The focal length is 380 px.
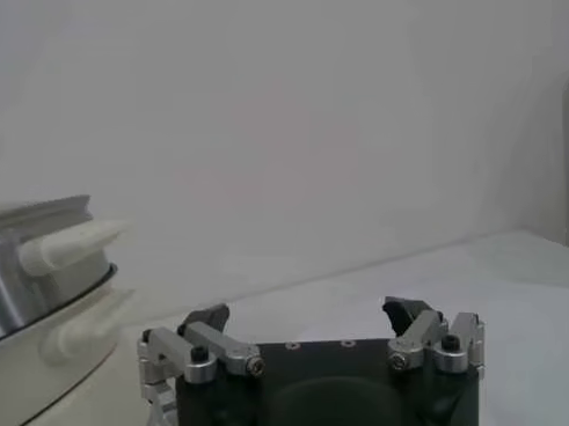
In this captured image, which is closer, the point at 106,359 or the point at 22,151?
the point at 106,359

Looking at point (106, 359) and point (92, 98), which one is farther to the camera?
point (92, 98)

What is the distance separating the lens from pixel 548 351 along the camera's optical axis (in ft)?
0.980

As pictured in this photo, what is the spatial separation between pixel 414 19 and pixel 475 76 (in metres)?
0.123

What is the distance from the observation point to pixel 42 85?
1.921ft

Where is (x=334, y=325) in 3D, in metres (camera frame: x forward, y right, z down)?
(0.437, 0.057, 0.130)

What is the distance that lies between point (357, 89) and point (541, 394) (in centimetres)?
44.0

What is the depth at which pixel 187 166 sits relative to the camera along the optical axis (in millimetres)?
598

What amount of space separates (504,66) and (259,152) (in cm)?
38.0

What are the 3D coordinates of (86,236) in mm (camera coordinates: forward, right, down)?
(285, -148, 18)

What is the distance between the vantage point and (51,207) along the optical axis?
30.0 cm

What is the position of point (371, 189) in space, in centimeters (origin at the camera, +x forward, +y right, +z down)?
(59.5, 13.5, -3.7)

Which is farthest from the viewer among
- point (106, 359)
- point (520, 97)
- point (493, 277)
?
point (520, 97)

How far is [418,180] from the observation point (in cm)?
59.0

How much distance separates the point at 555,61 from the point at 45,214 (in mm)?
666

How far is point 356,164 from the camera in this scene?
0.588m

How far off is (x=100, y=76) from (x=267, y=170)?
0.947ft

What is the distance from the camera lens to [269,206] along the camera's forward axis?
0.605 metres

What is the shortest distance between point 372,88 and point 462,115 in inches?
5.58

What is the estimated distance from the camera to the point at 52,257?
0.256 metres

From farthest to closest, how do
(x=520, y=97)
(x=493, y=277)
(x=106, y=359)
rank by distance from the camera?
(x=520, y=97)
(x=493, y=277)
(x=106, y=359)

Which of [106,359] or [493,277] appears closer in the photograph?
[106,359]

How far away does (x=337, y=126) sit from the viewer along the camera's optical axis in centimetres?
57.7
